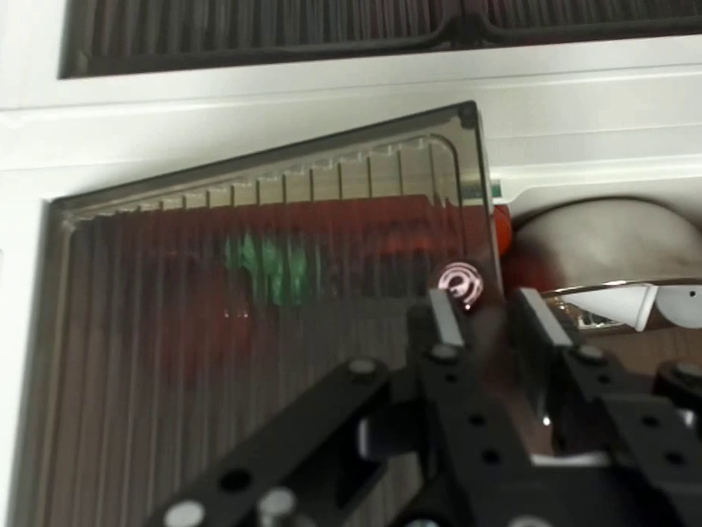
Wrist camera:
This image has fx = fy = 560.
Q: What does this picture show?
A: A black robot gripper is at a tilted, ribbed see-through panel over a white-framed compartment, with a silvery rounded metal object off to the right.
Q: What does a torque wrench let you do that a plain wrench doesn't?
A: It lets you tighten a bolt to a set torque.
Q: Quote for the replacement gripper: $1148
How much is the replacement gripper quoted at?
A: $1148
Q: Are the camera and the spot at pixel <537, 403> less than 8 cm apart?
A: No.
Q: Find which of the spot at pixel <510, 503> and the point at <460, 282> lies farther from the camera.
A: point at <460, 282>
Q: distance camera the spot at pixel <511, 438>
In centimetres, please. A rough figure will do.
A: 9
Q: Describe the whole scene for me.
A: A dark gripper reaches in from the bottom, its fingertips by the right edge of a tinted translucent panel set at an angle in a white frame. Blurry red and green shapes show through the panel. On the right there's a shiny rounded metal object with some white pieces by its rim, and another dark ribbed panel runs along the top.
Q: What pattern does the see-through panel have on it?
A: Parallel raised ribs
